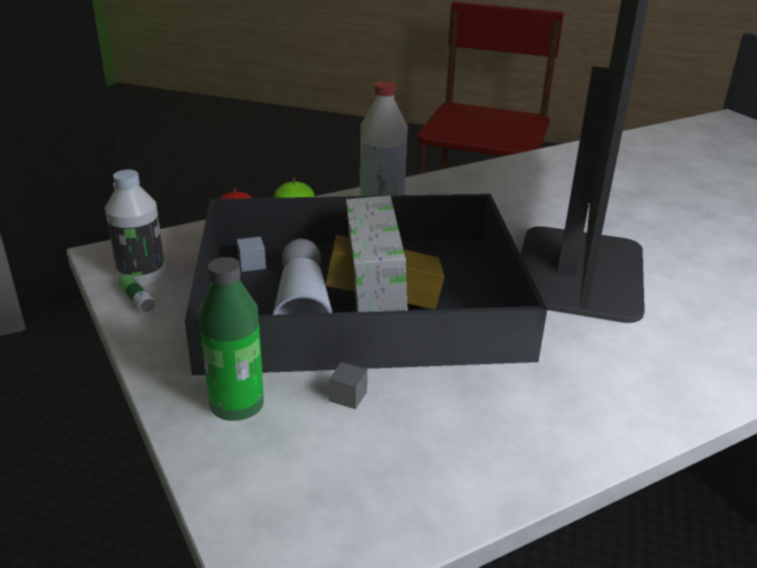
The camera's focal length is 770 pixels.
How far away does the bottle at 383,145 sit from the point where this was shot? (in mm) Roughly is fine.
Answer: 1129 millimeters
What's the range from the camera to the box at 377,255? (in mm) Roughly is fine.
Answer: 905 millimeters
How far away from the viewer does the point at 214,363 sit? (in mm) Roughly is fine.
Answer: 774 millimeters
